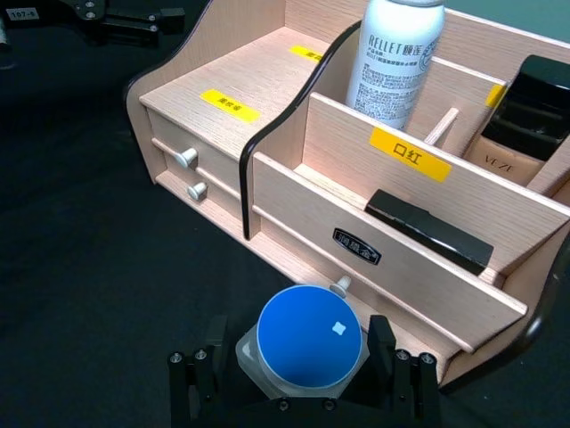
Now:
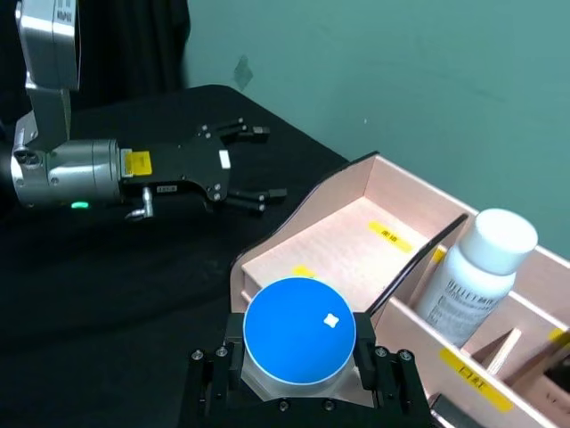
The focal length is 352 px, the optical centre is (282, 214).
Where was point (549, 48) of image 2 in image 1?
out of view
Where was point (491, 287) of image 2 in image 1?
[415, 27]
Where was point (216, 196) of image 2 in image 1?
[90, 15]
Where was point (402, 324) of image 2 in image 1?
[328, 120]
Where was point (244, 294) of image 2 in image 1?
[156, 142]
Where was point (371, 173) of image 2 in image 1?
out of view
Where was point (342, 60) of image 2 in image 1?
out of view
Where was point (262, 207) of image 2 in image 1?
[154, 27]
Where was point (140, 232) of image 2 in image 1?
[35, 114]
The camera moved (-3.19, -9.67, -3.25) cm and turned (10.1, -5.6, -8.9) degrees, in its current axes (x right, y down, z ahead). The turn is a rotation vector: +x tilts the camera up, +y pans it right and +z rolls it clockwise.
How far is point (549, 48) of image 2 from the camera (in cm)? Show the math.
In image 1: out of view, so can't triangulate
Depth by eye ≈ 35.2 cm
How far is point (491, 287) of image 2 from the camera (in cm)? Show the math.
In image 1: (415, 27)
Lens distortion: small
Without the rotation = (415, 27) rotated by (-10.1, 5.6, 8.9) degrees = (467, 118)
Parallax in y = 118 - 287 = -169 px
Pixels from centre = 118 - 214 = -96 px
Depth = (focal length × move down - pixels from centre × move ahead) / parallax = (352 × (-9.67) - (-96) × (-3.25)) / (-169) = (-3403.84 - 312) / (-169) = -3715.84 / (-169) = 22.0 cm
